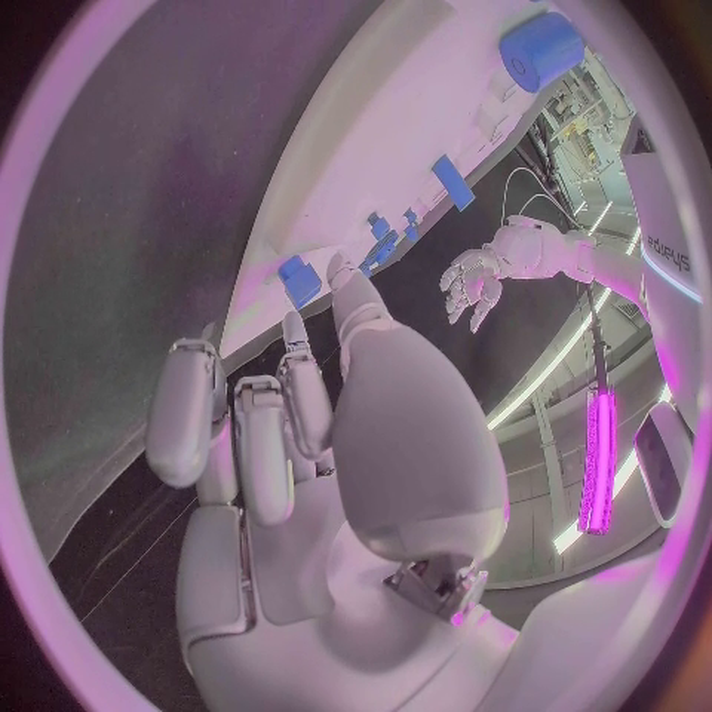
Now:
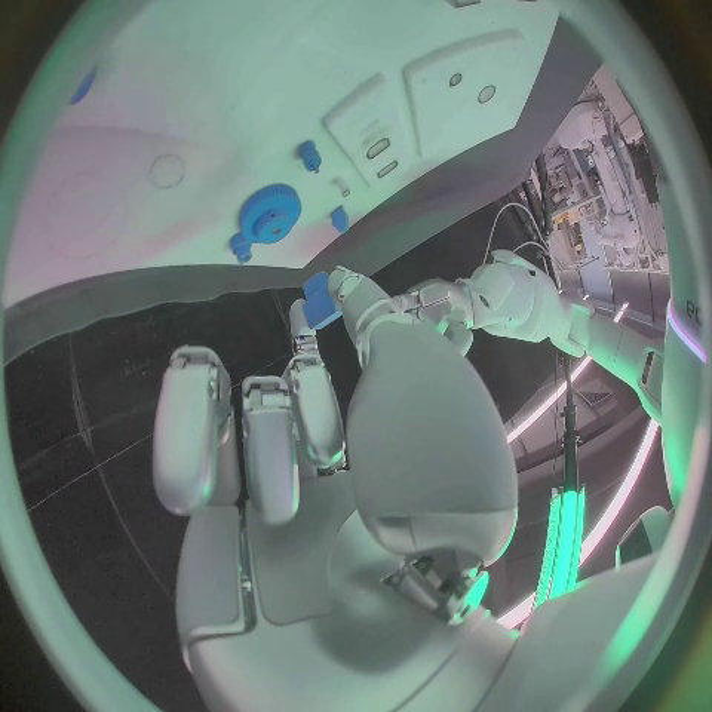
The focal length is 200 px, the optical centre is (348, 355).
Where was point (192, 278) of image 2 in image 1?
[315, 305]
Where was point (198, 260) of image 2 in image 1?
[323, 293]
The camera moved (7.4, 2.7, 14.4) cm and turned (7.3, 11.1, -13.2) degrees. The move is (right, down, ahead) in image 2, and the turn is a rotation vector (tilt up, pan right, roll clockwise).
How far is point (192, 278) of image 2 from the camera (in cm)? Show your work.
In image 1: (315, 305)
Lens distortion: too large to triangulate
Depth ≈ 18.5 cm
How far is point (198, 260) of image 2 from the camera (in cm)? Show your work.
In image 1: (323, 293)
Lens distortion: too large to triangulate
Depth ≈ 16.7 cm
